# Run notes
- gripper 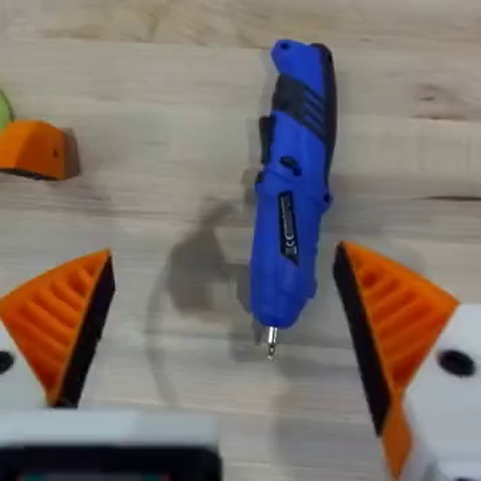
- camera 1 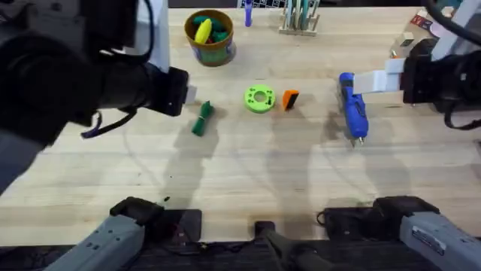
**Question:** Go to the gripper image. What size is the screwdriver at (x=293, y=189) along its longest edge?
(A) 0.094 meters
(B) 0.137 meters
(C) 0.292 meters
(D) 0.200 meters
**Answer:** D

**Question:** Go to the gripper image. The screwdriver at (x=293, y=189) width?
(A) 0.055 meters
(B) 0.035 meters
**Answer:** A

